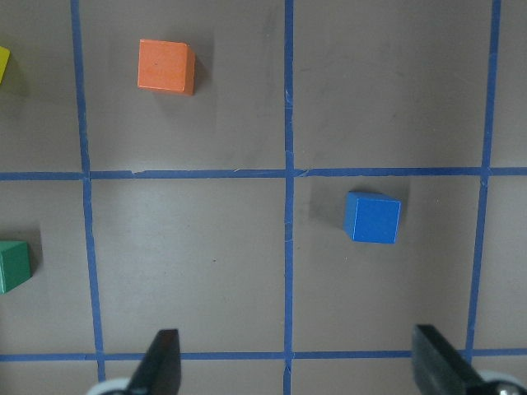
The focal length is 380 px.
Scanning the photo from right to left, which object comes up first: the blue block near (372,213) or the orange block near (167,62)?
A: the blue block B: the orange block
A
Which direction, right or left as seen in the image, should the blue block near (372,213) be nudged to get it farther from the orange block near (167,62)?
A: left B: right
B
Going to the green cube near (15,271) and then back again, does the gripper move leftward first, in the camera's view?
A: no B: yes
B
